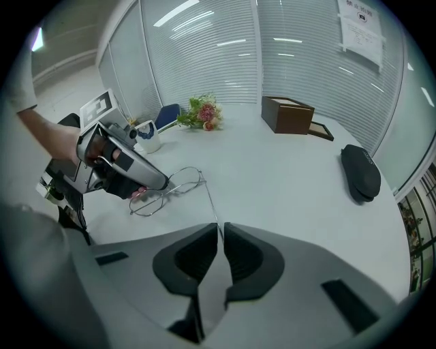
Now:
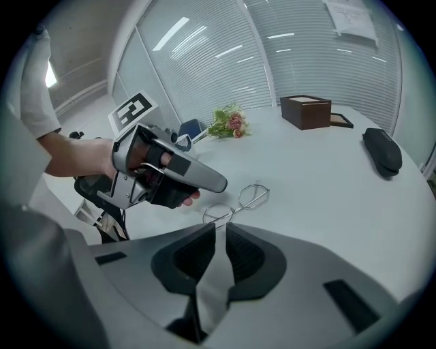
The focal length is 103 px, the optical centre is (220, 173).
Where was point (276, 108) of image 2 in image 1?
[259, 106]
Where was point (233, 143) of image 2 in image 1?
[201, 135]
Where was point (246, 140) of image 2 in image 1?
[215, 134]
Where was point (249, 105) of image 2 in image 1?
[234, 99]
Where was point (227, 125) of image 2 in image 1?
[198, 116]
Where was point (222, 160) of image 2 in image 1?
[182, 153]
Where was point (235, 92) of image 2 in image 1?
[222, 83]
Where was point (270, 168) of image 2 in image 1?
[224, 169]
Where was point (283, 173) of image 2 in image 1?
[236, 177]
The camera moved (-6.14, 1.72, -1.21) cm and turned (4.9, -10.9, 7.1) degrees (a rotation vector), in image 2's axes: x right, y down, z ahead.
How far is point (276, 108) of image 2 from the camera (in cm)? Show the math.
Match in image 1: (259, 106)
Lens distortion: too large to triangulate
Estimated depth ≈ 59.7 cm
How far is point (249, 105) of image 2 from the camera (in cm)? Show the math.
Match in image 1: (234, 99)
Lens distortion: too large to triangulate
Estimated depth ≈ 72.9 cm
